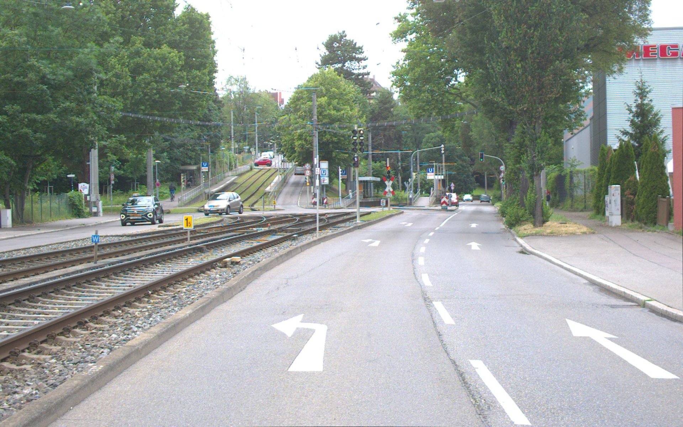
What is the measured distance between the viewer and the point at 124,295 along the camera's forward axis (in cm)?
1832

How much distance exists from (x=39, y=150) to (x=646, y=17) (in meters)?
31.6

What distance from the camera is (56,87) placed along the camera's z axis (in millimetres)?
62529

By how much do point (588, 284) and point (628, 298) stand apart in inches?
88.2

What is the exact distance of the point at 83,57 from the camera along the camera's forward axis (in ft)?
219

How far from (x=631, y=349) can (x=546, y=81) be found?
100ft

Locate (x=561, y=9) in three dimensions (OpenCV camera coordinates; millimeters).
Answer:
(7605, -6761, 41625)

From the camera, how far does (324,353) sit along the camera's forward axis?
11.4 m

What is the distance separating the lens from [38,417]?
24.5 ft

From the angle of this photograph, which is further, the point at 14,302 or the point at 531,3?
the point at 531,3

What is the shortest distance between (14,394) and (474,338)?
5384mm

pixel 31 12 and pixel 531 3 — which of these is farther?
pixel 31 12

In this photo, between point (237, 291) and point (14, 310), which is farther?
point (237, 291)

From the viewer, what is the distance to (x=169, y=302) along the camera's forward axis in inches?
637

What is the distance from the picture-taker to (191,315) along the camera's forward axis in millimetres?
13839

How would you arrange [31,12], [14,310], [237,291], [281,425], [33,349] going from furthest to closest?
[31,12], [237,291], [14,310], [33,349], [281,425]

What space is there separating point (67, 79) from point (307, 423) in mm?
58654

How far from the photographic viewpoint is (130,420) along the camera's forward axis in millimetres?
8065

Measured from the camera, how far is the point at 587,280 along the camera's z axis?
2265 centimetres

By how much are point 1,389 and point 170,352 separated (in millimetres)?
2256

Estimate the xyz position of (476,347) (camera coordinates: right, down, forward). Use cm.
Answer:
(134, 134, 1189)

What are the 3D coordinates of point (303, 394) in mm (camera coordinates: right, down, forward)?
(-266, 1373, 9082)

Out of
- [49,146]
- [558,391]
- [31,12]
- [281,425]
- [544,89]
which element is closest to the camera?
[281,425]
